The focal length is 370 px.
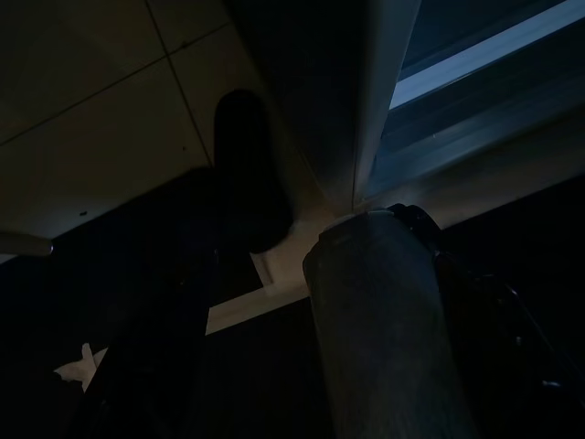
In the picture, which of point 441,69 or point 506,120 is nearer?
point 441,69

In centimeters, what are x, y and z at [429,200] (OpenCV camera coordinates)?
(15.0, -1.9, 42.6)

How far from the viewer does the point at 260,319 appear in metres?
0.444

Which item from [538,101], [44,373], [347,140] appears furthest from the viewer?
[44,373]

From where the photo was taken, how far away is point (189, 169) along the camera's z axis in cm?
48.9

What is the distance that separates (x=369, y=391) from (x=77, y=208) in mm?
515

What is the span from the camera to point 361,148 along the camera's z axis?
159 millimetres

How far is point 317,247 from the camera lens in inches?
7.89

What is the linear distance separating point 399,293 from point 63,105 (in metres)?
0.561

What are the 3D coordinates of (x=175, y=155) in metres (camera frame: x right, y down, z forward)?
(-0.162, -0.082, 0.493)

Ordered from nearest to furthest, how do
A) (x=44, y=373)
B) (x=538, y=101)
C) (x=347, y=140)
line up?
(x=347, y=140)
(x=538, y=101)
(x=44, y=373)

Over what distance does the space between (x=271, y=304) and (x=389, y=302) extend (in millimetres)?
324

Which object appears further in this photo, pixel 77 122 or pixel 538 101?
pixel 77 122

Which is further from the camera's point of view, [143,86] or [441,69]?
[143,86]

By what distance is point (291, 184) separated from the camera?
1.516 ft

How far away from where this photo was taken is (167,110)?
49.7 cm

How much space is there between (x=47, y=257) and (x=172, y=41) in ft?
1.115

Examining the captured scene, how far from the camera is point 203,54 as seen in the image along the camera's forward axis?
0.492m

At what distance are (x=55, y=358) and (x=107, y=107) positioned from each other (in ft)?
1.127

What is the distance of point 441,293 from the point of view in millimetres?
105

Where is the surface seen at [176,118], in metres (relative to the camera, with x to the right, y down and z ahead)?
(-0.161, -0.132, 0.495)

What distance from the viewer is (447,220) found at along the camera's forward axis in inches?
16.60

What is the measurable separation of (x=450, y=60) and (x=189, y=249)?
0.379 meters
